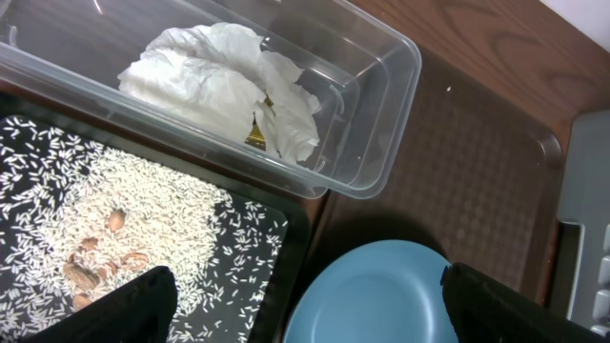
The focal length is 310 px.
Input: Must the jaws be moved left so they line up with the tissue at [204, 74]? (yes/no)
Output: Yes
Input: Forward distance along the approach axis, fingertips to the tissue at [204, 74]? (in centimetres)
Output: 15.8cm or so.
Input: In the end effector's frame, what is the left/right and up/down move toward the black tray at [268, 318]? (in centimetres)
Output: Shift 3.6cm to the left and 17.7cm down.
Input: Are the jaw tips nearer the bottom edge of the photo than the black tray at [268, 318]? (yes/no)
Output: No.
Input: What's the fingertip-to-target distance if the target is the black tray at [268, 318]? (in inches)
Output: Something like 8.7in.
